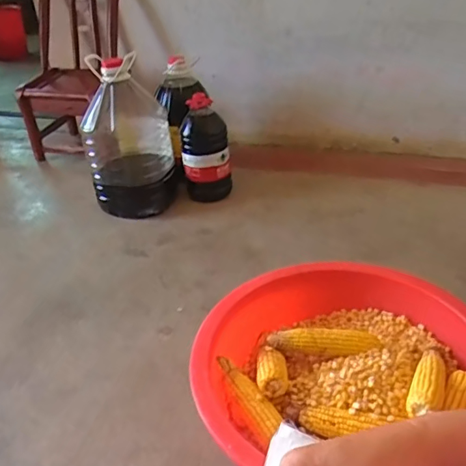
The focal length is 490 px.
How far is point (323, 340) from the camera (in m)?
0.897
